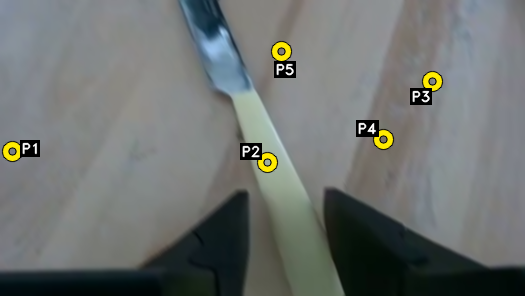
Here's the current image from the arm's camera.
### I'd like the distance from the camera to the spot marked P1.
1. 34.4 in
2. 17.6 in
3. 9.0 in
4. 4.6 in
4.

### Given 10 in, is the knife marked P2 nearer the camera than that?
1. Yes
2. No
1.

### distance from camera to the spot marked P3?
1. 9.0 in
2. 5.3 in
2.

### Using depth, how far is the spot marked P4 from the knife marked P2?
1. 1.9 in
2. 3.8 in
1.

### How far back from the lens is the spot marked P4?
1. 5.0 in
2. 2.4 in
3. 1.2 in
1.

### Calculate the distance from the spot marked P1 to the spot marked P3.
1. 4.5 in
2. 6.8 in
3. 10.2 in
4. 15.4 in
2.

